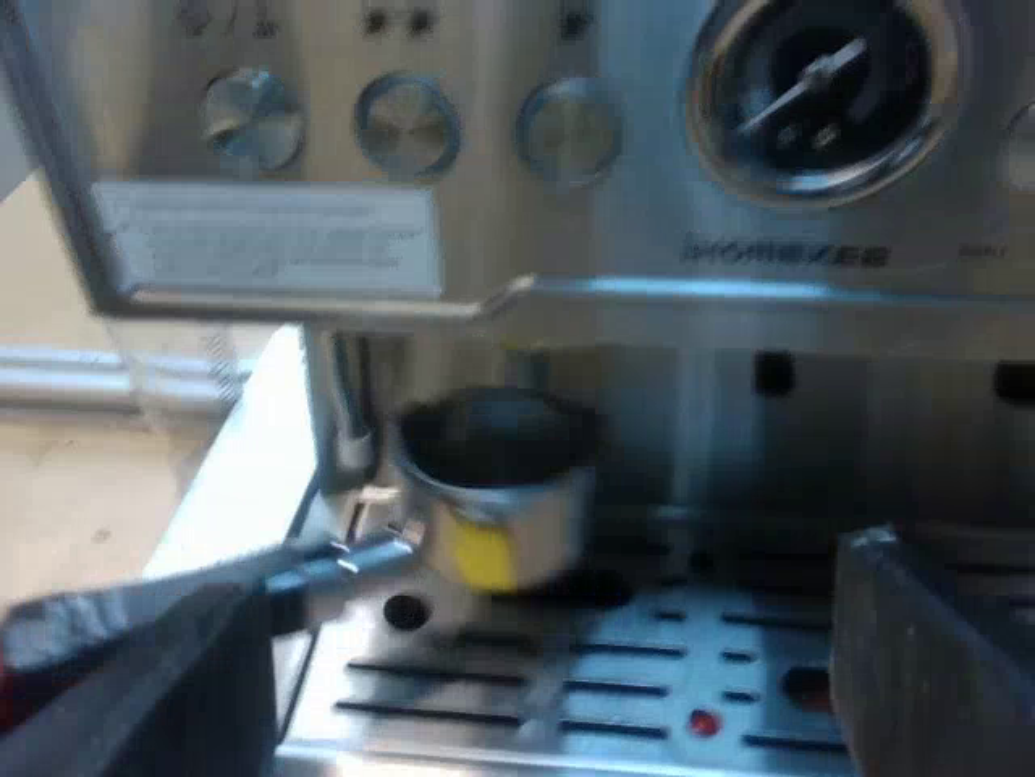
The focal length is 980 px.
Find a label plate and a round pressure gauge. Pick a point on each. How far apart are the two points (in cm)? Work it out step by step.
Label plate: at (267, 235), depth ≈ 20.7 cm
Round pressure gauge: at (817, 81), depth ≈ 17.4 cm
Difference in the image plane ≈ 10.7 cm
Depth difference = 20.7 - 17.4 = 3.3 cm
Total distance = sqrt(difference in the image plane^2 + depth difference^2) = sqrt(10.7^2 + 3.3^2) = 11.2 cm
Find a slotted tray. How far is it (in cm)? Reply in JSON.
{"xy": [680, 664], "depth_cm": 35.2}
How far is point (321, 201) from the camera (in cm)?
20.0
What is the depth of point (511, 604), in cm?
37.3
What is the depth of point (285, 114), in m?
0.188
